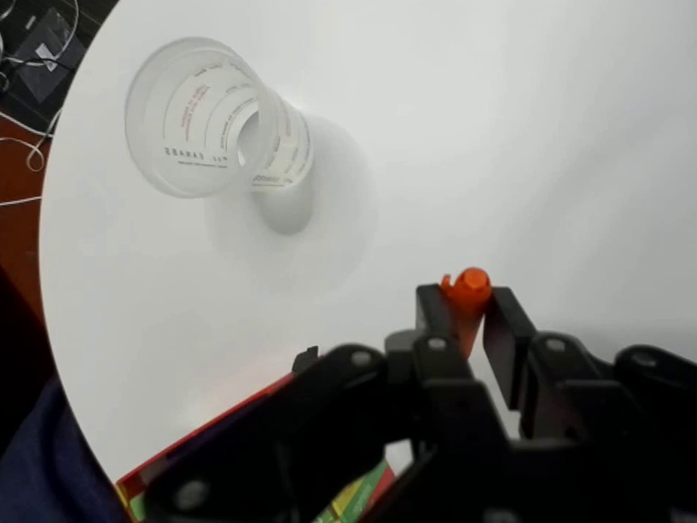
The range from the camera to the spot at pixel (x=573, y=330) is 35.2 cm.
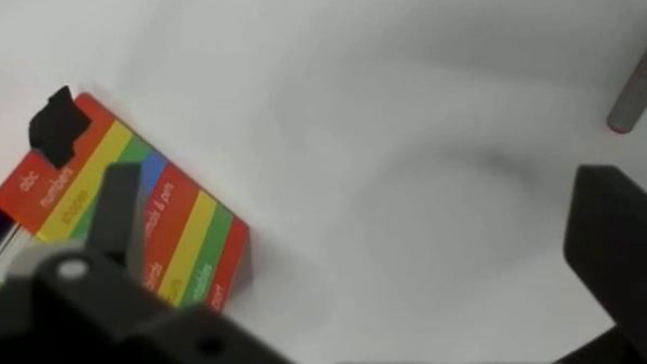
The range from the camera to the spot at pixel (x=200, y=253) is 35.1 cm.
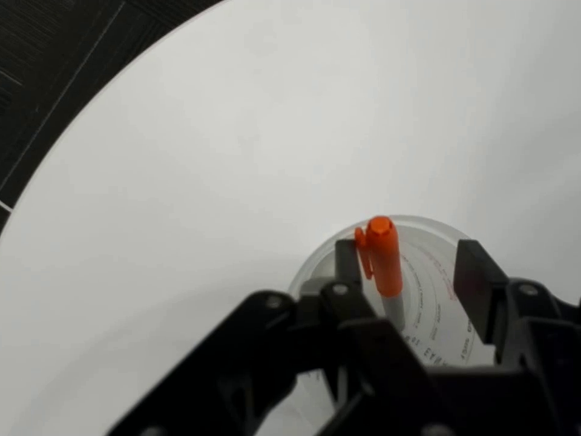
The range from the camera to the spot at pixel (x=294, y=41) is 28.0 cm.
